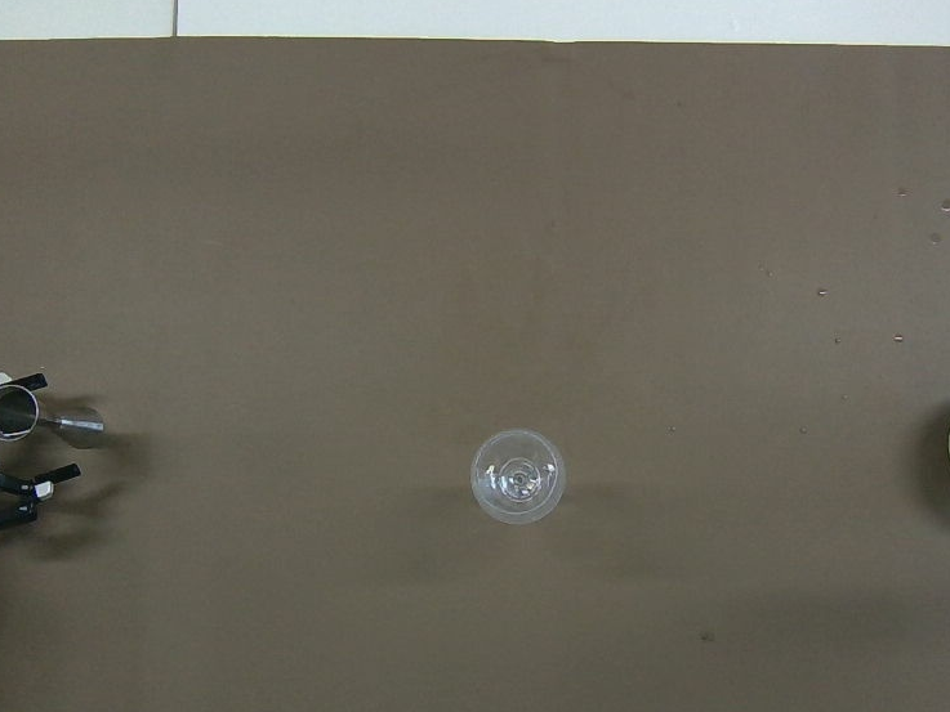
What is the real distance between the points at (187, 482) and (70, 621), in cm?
16.9
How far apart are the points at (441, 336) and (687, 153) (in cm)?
30.8
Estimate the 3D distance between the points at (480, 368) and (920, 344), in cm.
43.4
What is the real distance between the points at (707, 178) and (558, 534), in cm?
38.5
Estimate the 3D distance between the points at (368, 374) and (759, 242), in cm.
40.8
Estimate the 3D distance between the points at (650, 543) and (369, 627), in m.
0.28
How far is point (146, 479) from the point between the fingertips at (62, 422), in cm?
8.9
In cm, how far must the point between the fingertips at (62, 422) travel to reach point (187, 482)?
12.1
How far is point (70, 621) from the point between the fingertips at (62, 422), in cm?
19.0
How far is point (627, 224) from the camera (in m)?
0.88
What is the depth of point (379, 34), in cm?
90.1
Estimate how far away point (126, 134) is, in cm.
88.8
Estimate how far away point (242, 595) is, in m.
0.84
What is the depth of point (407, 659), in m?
0.83
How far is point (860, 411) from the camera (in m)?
0.85
